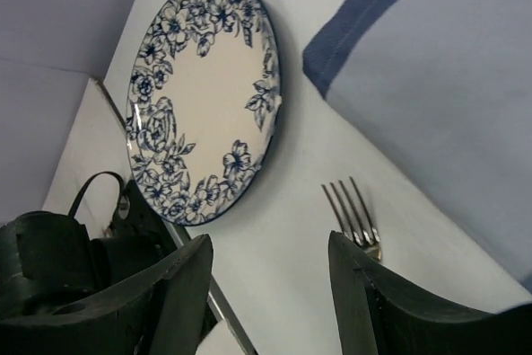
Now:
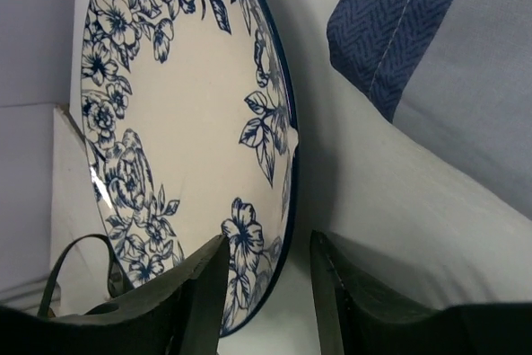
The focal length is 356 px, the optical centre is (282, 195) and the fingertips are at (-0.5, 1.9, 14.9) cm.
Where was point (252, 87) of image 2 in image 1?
[259, 78]
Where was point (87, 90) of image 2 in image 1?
[138, 66]
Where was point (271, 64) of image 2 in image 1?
[273, 65]
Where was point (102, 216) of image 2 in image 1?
[129, 153]
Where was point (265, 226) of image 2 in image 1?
[252, 155]
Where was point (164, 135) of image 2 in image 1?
[192, 102]
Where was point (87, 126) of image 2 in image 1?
[131, 90]
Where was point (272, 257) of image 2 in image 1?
[255, 168]
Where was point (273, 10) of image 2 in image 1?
[277, 40]
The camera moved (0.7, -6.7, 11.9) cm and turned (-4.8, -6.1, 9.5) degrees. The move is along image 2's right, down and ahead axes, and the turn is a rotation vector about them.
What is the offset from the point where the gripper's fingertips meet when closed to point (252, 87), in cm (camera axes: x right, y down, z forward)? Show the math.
In image 1: (259, 78)
Lens distortion: small
Without the rotation = (259, 78) rotated by (4.8, 6.1, -9.5) degrees = (275, 47)
Disparity in y = 47 - 87 = -40 px
Pixels from centre = 47 - 195 = -148 px
Depth = (focal length * move down - pixels from centre * move ahead) / disparity = (356 * (-6.7) - (-148) * 11.9) / (-40) = (-2385.2 - (-1761.2)) / (-40) = -624 / (-40) = 15.6 cm
Right of the camera = (x - centre x) * depth / focal length = (252 - 282) * 15.6 / 356 = -1.3 cm
Down from the camera = (y - centre y) * depth / focal length = (87 - 195) * 15.6 / 356 = -4.7 cm
From the fingertips = (right, down, depth) - fingertips = (-1.3, -4.7, 15.6) - (-0.5, 1.9, 14.9) = (-0.8, -6.6, 0.7) cm
Between the fingers? no
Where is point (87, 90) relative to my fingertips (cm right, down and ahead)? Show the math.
In image 1: (138, 66)
Lens distortion: small
Without the rotation = (138, 66) rotated by (4.8, 6.1, -9.5) degrees = (155, 60)
Disparity in x = 155 - 87 = 68 px
Pixels from centre = 155 - 282 = -127 px
Depth = (focal length * move right - pixels from centre * move ahead) / disparity = (356 * 0.7 - (-127) * 11.9) / 68 = (249.2 - (-1511.3)) / 68 = 1760.5 / 68 = 25.9 cm
Right of the camera: about -14.4 cm
Down from the camera: about -7.8 cm
From the fingertips = (right, down, depth) - fingertips = (-14.4, -7.8, 25.9) - (-0.5, 1.9, 14.9) = (-13.9, -9.7, 11.0) cm
Between the fingers? no
